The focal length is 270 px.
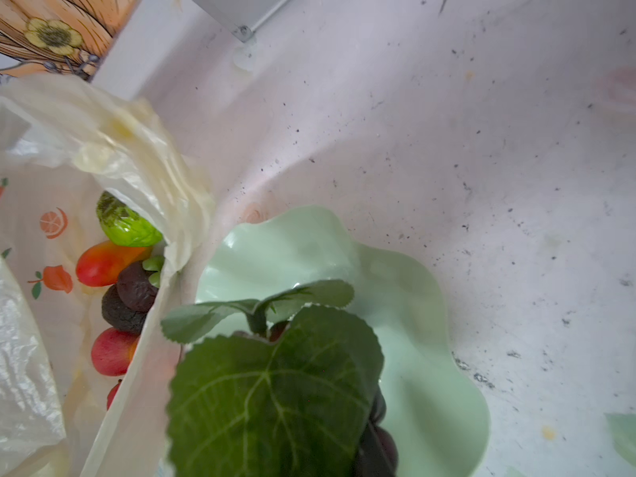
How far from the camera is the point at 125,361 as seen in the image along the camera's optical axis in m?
0.329

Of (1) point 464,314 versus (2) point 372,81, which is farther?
(2) point 372,81

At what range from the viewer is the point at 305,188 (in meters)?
0.249

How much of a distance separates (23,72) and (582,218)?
712mm

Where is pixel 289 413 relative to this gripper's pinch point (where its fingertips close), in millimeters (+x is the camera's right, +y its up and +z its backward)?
(-5, 14, 26)

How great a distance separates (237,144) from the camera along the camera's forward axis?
0.289 meters

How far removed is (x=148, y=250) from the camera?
0.338 m

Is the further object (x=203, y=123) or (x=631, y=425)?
(x=203, y=123)

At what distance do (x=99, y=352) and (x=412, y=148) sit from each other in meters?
0.430

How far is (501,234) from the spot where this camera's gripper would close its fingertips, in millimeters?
162

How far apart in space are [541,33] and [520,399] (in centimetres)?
21.6

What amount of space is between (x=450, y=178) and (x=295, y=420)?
0.597ft

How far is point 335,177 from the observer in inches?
9.25

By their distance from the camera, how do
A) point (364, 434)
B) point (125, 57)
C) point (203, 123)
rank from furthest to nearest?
point (125, 57), point (203, 123), point (364, 434)

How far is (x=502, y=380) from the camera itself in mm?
180

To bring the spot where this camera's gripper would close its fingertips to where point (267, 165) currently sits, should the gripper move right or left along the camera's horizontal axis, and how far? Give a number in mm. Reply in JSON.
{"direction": "left", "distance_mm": 49}

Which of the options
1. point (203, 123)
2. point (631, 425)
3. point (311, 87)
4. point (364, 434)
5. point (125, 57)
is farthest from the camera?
point (125, 57)

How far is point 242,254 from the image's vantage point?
0.209m

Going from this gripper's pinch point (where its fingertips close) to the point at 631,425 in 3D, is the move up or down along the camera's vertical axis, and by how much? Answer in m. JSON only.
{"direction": "down", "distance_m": 0.045}

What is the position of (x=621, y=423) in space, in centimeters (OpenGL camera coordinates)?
(17.8, -10.1, -15.2)

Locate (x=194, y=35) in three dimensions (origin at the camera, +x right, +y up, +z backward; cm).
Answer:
(-14.0, 21.6, -31.5)

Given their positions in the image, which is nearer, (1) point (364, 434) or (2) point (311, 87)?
(1) point (364, 434)

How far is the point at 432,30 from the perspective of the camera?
7.77 inches

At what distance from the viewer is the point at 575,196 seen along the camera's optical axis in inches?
6.37

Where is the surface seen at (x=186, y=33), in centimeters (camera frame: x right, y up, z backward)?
(-15.4, 22.2, -32.3)

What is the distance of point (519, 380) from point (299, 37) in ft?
1.008
